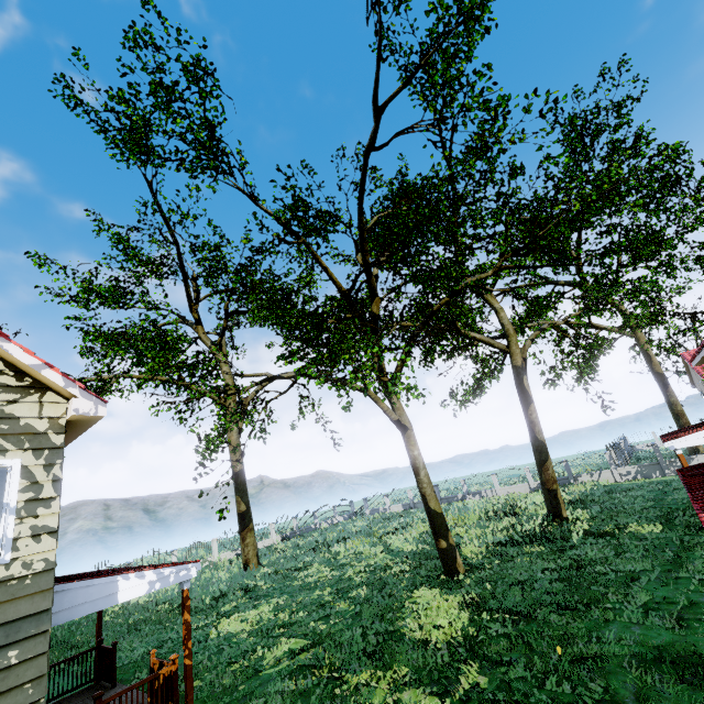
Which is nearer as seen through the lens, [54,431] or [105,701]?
[54,431]

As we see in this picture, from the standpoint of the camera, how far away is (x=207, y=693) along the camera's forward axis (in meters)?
8.95

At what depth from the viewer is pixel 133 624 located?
56.6ft

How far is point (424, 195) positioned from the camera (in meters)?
17.3

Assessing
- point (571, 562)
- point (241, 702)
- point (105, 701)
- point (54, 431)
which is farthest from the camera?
point (571, 562)

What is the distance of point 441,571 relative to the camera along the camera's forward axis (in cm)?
1473

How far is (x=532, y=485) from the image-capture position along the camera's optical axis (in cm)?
3178

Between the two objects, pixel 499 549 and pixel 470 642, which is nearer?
pixel 470 642

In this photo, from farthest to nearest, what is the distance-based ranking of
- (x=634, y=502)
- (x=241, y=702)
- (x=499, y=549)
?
(x=634, y=502), (x=499, y=549), (x=241, y=702)

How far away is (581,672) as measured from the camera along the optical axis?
21.2 ft

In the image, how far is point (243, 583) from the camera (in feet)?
67.4

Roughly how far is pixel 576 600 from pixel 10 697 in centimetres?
1173

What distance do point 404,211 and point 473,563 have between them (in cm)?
1680

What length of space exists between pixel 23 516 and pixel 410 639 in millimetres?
9070

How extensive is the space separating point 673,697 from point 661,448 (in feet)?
182

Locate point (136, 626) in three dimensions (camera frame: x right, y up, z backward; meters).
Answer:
(-10.00, -12.77, -16.38)

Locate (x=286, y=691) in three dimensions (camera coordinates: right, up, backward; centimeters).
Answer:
(-150, -777, -806)

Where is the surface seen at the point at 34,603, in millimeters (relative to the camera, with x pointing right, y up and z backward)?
(-4402, -3487, -4883)

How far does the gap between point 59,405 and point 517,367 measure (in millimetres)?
20858

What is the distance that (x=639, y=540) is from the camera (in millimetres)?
12953

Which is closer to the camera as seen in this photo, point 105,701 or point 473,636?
point 105,701

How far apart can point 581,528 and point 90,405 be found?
19.9 metres

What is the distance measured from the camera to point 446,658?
26.2 ft
